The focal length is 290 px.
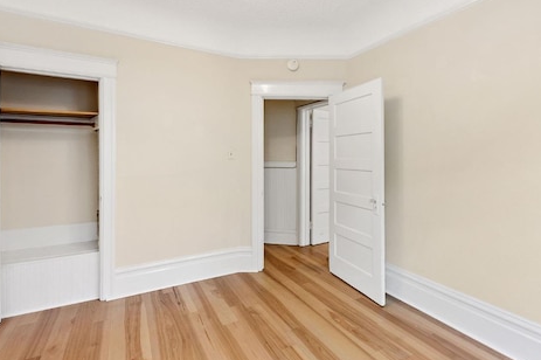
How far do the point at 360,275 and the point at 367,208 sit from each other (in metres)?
0.64

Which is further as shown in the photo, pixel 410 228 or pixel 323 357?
pixel 410 228

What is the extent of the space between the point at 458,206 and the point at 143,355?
7.83 ft

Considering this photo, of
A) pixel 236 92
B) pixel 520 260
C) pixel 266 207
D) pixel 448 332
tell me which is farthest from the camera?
pixel 266 207

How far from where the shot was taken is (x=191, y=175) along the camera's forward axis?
2994 millimetres

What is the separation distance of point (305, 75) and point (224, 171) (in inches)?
53.8

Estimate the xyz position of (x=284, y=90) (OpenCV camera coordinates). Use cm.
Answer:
(16, -97, 313)

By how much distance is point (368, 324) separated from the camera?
88.6 inches

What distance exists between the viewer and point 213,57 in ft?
9.90

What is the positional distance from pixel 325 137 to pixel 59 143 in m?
3.20

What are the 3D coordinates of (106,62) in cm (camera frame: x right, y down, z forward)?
(-142, -103, 254)

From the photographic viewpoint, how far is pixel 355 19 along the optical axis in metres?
2.86

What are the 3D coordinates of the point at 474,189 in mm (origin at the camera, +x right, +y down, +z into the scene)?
(1441, 65, 2029)

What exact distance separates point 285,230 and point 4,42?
11.7ft

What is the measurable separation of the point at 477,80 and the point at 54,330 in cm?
350

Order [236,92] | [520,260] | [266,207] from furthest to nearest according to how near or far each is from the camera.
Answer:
[266,207], [236,92], [520,260]

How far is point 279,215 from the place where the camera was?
14.3 feet

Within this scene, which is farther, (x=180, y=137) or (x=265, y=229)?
(x=265, y=229)

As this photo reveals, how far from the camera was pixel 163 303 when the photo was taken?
261 centimetres

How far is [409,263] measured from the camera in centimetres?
255

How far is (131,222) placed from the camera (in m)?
2.74

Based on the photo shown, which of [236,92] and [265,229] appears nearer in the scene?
[236,92]

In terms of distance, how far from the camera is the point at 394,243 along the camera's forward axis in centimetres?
269
